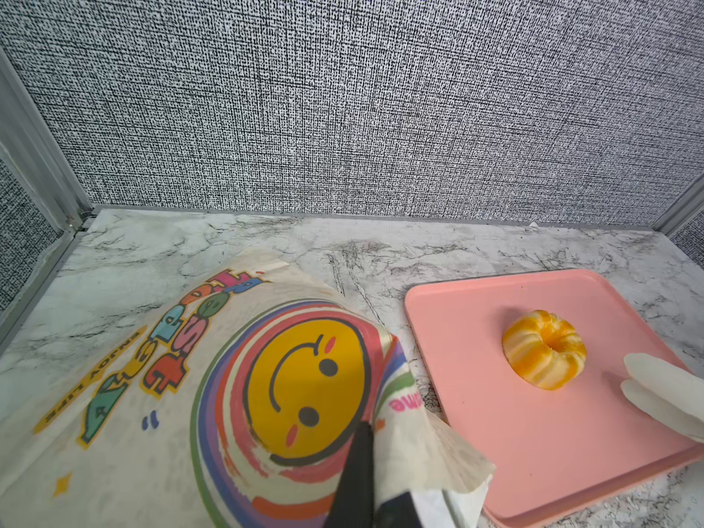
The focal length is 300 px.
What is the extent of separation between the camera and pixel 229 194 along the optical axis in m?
0.51

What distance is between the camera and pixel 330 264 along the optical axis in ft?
1.47

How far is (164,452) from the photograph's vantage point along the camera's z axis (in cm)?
13.8

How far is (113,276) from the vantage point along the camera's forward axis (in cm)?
39.0

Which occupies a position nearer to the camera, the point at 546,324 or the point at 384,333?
the point at 384,333

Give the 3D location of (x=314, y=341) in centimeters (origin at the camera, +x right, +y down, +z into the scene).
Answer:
(-1.7, 3.5, 14.1)

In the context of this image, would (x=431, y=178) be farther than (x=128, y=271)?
Yes

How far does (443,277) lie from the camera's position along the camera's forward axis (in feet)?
1.50

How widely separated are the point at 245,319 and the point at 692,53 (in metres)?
0.73

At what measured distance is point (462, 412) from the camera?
319mm

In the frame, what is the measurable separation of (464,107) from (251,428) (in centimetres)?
49.7

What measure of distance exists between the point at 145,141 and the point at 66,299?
0.737 ft

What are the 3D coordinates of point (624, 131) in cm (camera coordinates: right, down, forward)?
(49.8, -22.6, 51.1)

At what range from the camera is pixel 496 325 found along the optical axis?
402 millimetres

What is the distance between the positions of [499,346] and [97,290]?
50.9cm

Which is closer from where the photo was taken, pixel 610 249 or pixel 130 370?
pixel 130 370

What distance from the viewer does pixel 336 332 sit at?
142 mm

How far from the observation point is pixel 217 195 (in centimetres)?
50.9

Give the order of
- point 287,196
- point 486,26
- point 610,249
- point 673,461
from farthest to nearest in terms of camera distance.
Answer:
point 610,249 → point 287,196 → point 486,26 → point 673,461

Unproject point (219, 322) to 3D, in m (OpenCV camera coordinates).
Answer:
(-0.077, 0.033, 0.177)

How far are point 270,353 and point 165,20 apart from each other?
1.348ft

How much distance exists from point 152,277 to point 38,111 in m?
0.24

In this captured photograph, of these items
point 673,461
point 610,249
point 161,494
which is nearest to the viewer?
point 161,494
